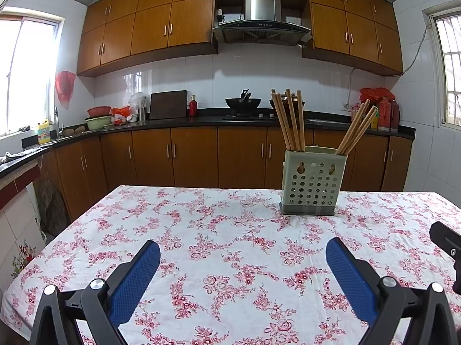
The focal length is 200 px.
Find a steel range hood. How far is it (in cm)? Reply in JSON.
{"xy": [262, 25], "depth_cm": 127.7}
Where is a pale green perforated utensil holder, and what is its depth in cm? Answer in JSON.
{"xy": [313, 172], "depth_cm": 39.2}
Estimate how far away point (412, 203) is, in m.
0.47
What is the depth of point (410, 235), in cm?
31.7
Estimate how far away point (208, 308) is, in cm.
20.4
